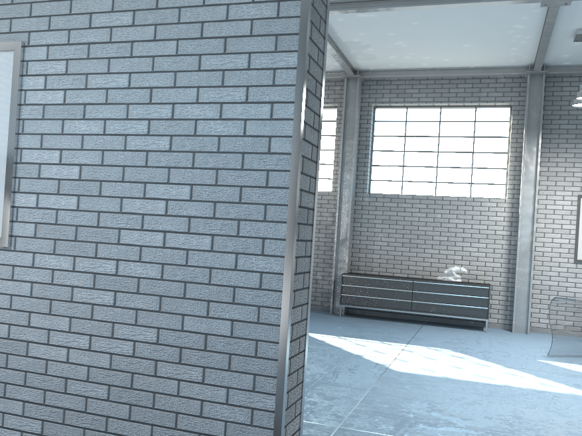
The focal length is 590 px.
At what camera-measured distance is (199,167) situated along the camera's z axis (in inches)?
102

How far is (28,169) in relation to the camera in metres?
2.89

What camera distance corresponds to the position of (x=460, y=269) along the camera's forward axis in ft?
29.0

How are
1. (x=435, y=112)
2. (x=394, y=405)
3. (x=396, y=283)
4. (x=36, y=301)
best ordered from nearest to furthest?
(x=36, y=301) → (x=394, y=405) → (x=396, y=283) → (x=435, y=112)

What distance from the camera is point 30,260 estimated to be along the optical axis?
9.39 feet

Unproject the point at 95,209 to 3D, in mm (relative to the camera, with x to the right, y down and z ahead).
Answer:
(-911, -41, 2755)

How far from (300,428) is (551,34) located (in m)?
6.31

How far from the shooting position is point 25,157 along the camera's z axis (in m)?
2.90

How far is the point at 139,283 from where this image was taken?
2.66m

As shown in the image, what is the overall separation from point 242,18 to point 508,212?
743 centimetres

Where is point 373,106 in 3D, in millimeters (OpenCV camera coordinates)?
(1397, -1882, 9930)

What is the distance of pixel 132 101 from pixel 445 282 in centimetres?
693

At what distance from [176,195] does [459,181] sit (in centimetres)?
760

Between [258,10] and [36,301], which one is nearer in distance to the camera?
[258,10]

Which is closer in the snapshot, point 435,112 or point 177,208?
point 177,208

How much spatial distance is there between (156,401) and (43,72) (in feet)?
5.44

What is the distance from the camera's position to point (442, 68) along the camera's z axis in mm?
9215

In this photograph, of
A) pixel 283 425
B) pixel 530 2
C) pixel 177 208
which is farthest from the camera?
pixel 530 2

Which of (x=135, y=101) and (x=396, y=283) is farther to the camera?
(x=396, y=283)

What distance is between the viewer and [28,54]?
9.58 ft

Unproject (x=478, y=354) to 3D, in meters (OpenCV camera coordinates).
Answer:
(2.17, 1.58, 6.77)

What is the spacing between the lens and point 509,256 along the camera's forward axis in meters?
9.00

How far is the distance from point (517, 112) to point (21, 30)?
782 cm
